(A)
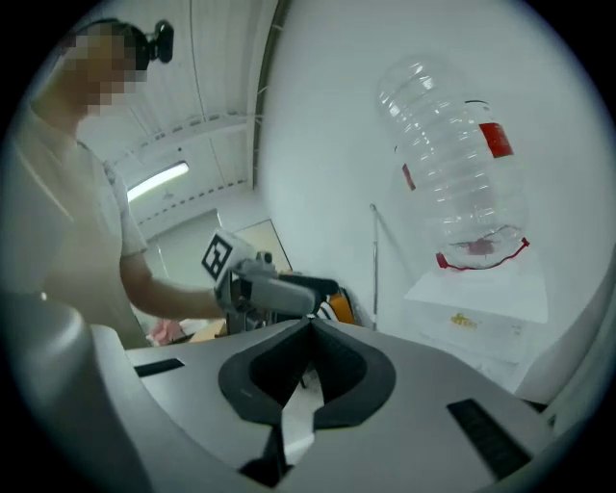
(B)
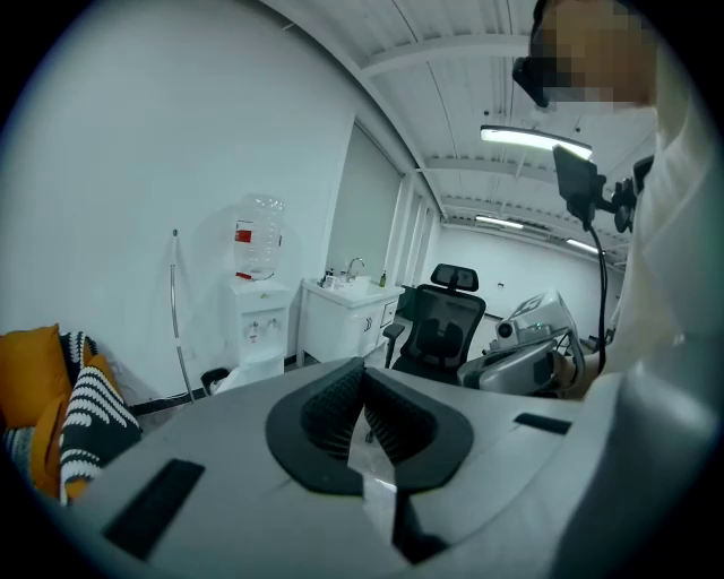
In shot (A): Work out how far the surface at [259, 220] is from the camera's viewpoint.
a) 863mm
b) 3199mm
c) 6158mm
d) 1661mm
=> b
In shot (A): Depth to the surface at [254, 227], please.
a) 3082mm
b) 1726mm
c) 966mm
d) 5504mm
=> a
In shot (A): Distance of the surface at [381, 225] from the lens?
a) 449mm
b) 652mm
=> b
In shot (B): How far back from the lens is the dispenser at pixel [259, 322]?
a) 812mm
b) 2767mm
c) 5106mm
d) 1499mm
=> a
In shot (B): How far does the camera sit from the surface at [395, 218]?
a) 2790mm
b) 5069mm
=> a
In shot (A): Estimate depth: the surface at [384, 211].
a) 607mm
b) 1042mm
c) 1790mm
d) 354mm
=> a
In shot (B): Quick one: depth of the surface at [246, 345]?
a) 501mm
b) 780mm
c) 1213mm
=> b
